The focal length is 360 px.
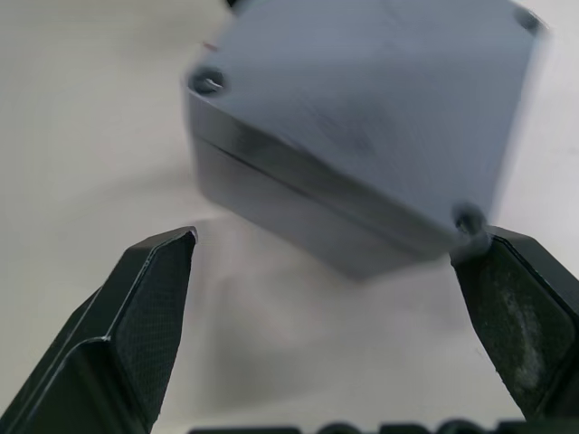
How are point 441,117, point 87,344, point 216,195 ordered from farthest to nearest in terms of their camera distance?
point 216,195 → point 441,117 → point 87,344

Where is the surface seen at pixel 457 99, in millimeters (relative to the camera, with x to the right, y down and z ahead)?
(41, -28, 85)

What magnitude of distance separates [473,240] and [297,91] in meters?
0.046

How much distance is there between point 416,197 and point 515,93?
0.047m

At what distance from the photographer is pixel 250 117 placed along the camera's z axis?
69 millimetres

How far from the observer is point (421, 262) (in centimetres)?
8.7

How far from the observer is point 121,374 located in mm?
60

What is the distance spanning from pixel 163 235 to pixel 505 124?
0.092 m

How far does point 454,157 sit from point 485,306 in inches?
1.39

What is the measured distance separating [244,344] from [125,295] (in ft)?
0.178

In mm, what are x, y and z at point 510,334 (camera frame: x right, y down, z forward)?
(46, 25, 73)

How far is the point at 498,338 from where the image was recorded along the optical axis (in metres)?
0.077

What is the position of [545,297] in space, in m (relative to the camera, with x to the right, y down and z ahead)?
(0.047, 0.015, 0.064)

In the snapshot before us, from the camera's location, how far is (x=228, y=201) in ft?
0.359

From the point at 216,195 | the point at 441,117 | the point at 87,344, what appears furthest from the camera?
the point at 216,195

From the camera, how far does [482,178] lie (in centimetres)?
7.7

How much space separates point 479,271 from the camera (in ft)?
0.273

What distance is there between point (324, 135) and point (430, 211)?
0.026 meters

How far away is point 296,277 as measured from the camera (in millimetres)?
120

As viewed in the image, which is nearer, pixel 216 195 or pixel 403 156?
pixel 403 156

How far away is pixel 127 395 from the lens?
6.2 centimetres

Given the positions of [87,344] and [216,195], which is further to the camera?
[216,195]

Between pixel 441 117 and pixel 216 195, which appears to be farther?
pixel 216 195
